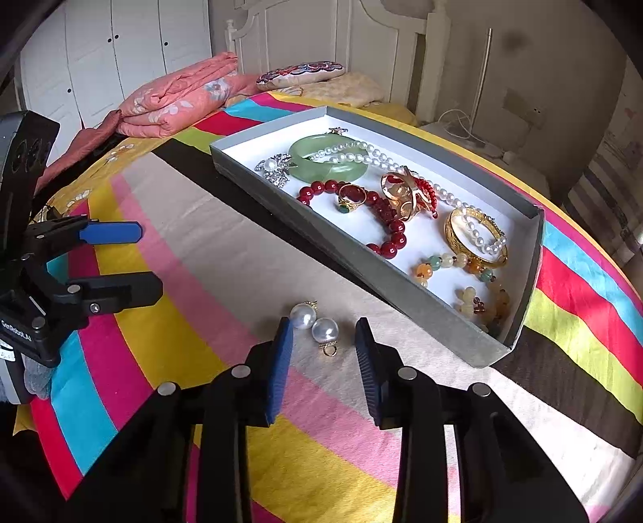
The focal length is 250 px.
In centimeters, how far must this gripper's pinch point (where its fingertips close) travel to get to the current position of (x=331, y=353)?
1.1

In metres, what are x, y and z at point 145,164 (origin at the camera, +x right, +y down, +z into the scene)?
(-0.261, -0.148, 0.270)

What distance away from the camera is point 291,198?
14.9cm

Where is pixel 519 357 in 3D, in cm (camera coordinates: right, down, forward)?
(12.6, 5.9, 11.4)

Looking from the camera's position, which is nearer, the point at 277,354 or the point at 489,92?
the point at 277,354

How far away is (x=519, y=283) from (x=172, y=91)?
1192 millimetres

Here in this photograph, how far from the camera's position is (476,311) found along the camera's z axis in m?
0.127

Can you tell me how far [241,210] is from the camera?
0.630 feet

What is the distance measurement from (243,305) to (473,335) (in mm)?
125

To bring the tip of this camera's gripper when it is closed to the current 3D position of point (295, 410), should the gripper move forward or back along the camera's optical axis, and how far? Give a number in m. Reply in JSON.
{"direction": "back", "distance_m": 0.025}

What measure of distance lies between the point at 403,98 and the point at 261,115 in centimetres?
79.2

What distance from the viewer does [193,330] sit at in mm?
128

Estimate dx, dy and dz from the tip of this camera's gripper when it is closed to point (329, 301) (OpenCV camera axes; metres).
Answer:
(0.002, -0.016, 0.013)

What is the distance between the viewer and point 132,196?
0.721 ft

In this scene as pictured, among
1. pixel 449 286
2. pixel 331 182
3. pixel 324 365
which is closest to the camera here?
pixel 324 365

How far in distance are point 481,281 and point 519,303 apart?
0.037 metres

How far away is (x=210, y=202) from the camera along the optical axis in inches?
7.94

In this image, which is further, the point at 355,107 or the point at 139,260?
the point at 355,107

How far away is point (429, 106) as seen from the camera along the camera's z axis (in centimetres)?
77.0

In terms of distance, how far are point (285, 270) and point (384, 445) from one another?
0.117m

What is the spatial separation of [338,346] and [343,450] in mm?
55

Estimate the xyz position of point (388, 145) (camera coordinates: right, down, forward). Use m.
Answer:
(0.075, -0.139, 0.254)

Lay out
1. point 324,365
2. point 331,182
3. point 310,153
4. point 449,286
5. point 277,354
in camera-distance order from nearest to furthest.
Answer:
point 277,354, point 324,365, point 449,286, point 331,182, point 310,153

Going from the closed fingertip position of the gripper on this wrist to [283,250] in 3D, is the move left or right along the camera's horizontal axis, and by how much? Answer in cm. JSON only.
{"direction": "left", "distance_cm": 2.8}

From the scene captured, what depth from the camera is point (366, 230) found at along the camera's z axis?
17.6 centimetres

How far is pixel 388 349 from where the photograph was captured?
9.2 cm

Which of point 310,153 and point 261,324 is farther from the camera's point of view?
point 310,153
